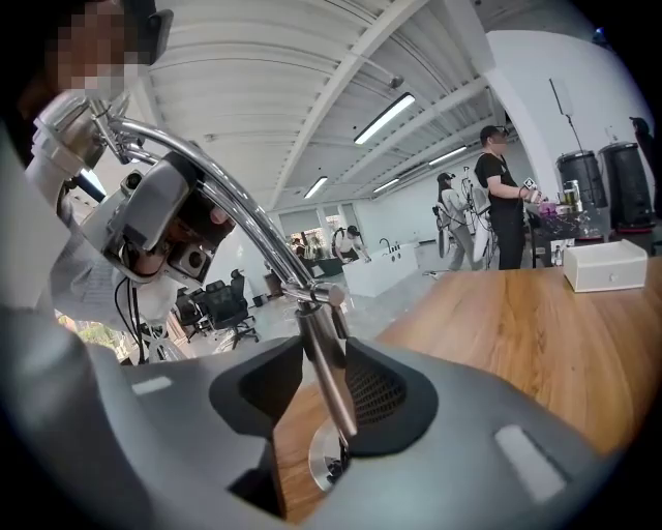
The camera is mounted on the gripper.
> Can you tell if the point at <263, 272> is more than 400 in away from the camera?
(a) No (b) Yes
a
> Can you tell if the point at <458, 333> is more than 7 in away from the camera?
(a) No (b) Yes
b
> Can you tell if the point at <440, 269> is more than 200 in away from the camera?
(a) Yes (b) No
b
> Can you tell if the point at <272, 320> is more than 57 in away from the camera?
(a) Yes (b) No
a
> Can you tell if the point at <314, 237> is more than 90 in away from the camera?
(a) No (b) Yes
b
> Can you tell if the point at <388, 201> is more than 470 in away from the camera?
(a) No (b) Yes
a
